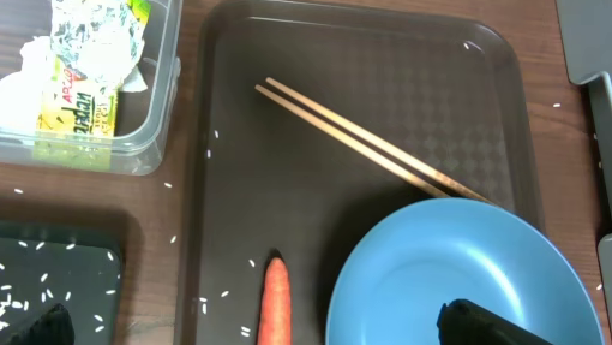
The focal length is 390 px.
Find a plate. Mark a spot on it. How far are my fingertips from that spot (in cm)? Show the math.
Where the fingertips would meet: pixel (253, 322), depth ≈ 9.5 cm
Plate: pixel (450, 250), depth ≈ 31.3 cm
Ahead = object depth − fingertip depth = 31.3 − 9.5 = 21.8 cm
Right of the fingertips ≈ 15.7 cm
Down from the fingertips ≈ 1.9 cm
Total distance = √(ahead² + right² + down²) = √(21.8² + 15.7² + 1.9²) = 26.9 cm
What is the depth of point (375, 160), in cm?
33.7
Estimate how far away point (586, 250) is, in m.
0.343
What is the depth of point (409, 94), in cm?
35.9
